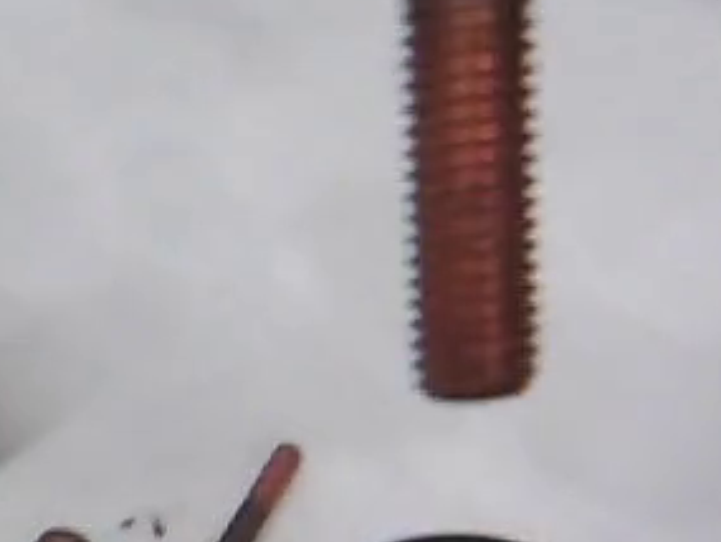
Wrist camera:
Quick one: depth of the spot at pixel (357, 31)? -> About 24.2 inches.
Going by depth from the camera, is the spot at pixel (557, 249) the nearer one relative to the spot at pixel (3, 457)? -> No
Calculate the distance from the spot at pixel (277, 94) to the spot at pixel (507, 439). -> They're about 7.8 inches apart.
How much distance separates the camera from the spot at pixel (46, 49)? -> About 21.2 inches.
